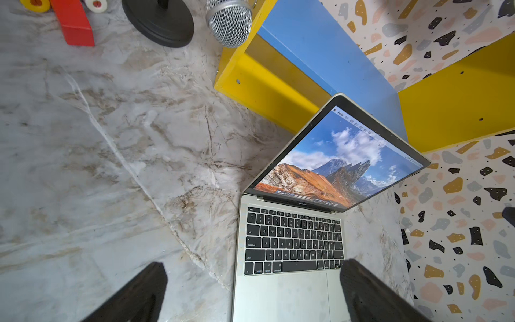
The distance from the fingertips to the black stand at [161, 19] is 14.9 in.
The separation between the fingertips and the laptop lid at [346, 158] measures 9.4 in.
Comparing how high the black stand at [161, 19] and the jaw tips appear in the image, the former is higher.
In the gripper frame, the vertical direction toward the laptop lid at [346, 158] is down.
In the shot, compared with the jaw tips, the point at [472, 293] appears lower.
